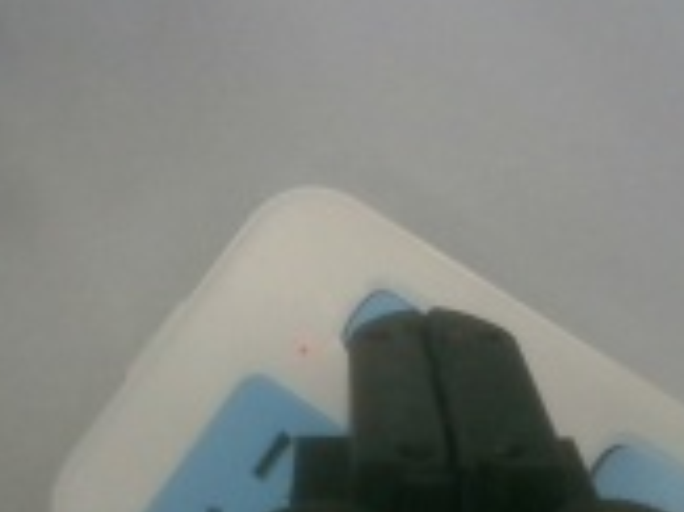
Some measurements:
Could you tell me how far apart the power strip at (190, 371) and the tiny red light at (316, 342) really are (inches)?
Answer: 0.8 inches.
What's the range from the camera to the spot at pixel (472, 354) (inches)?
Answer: 3.9 inches.
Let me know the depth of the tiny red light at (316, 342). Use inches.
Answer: 5.5 inches.
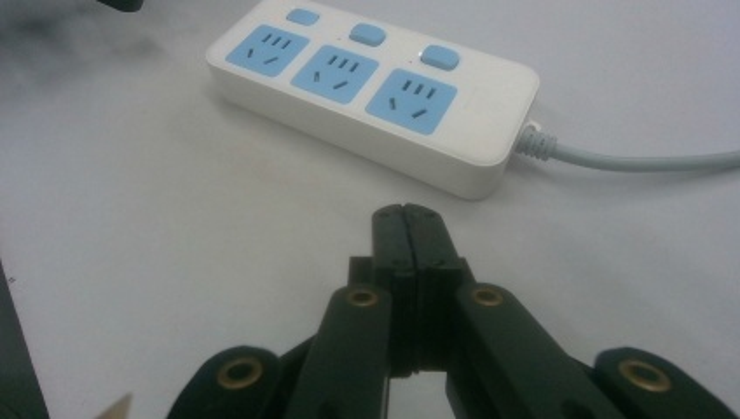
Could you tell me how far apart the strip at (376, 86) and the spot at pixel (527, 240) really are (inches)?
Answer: 4.0 inches.
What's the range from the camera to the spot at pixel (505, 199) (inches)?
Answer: 7.3 inches.
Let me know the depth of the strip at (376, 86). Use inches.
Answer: 7.3 inches.
